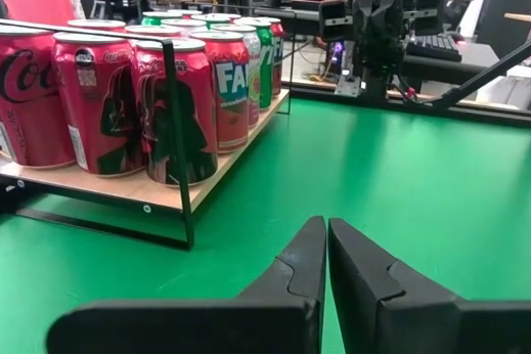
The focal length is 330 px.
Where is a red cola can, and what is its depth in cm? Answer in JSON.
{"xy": [92, 57], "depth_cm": 26.6}
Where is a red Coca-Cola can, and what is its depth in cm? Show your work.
Position in the image: (10, 48)
Edges: (9, 26), (33, 166)
Size in the image = √((33 − 9)² + (166 − 26)²) = 142 px
Real size ≈ 12.7 cm
Depth = focal length × real size ÷ size in the image = 330 × 12.7 ÷ 142 = 29.5 cm
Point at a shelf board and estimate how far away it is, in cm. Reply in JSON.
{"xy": [133, 186], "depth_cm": 31.9}
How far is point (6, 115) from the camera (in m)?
0.295
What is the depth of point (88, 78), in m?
0.271
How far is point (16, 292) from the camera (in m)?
0.270
